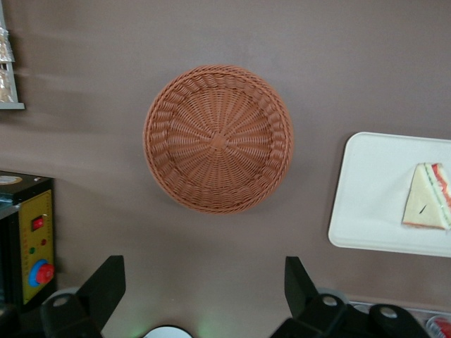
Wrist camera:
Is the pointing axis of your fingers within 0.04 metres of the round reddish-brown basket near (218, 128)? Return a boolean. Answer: False
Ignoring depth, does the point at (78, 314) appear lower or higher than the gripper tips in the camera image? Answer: Lower
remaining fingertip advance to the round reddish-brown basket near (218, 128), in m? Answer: 0.421
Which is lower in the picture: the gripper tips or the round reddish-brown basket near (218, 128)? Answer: The gripper tips
